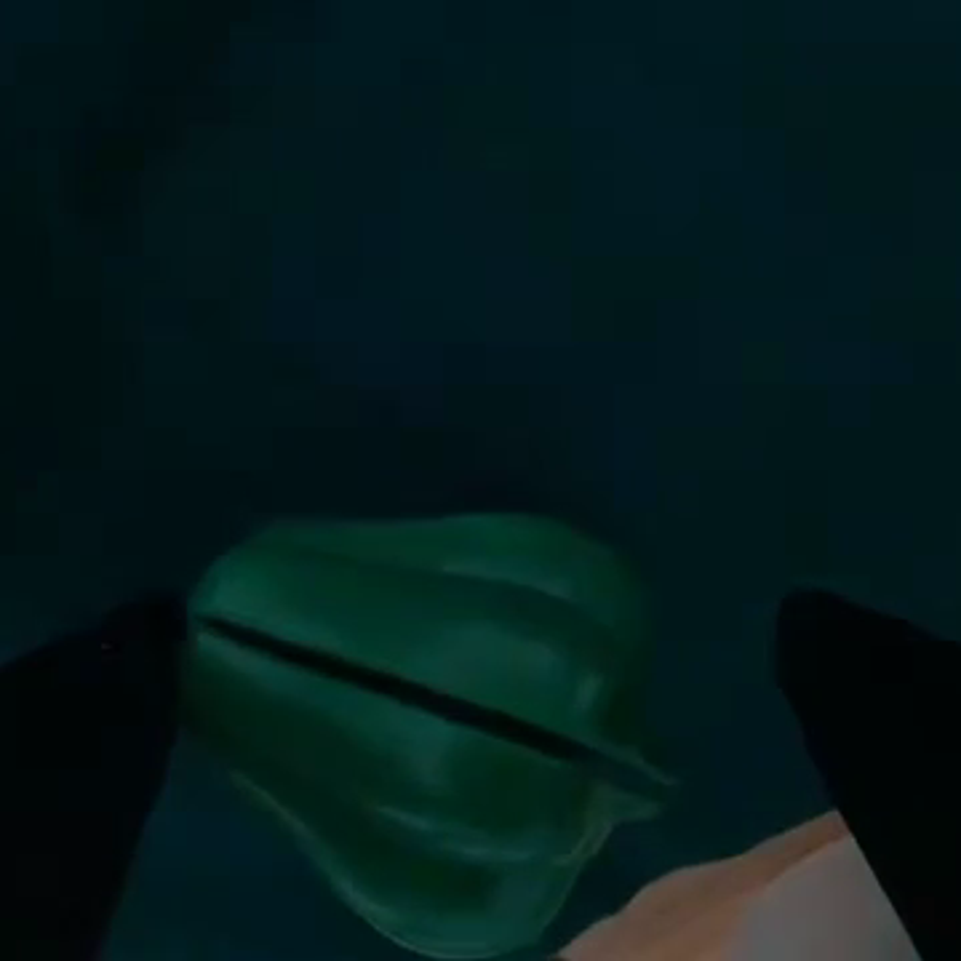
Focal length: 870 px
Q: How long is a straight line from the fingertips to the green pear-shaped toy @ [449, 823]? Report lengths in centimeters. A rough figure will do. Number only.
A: 3
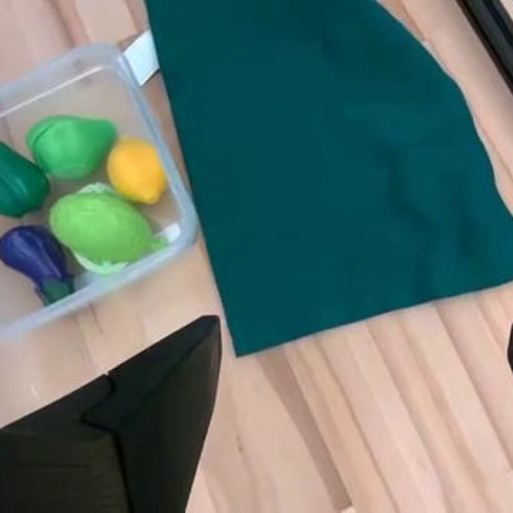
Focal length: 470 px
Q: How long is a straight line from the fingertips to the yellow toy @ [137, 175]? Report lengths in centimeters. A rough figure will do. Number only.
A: 28
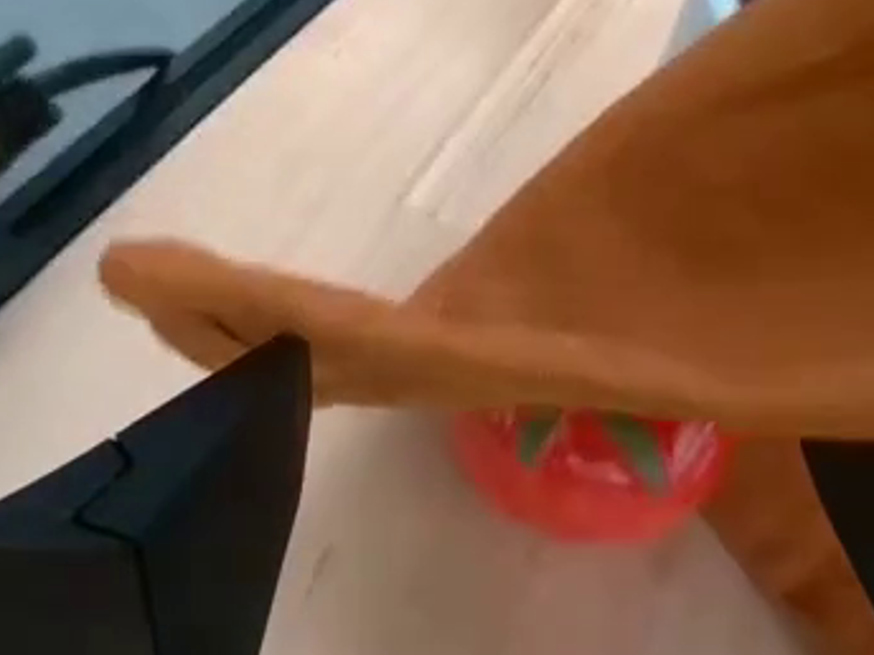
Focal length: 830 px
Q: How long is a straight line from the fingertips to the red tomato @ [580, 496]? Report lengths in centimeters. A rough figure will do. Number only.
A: 4
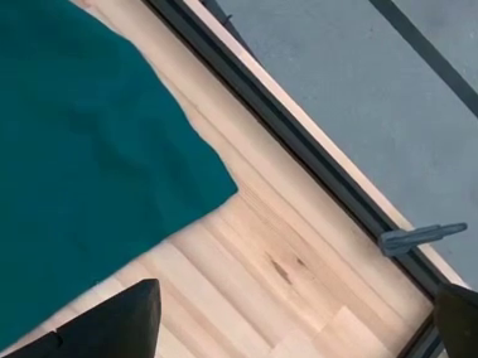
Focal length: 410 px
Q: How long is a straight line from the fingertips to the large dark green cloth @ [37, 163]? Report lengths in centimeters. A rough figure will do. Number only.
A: 29
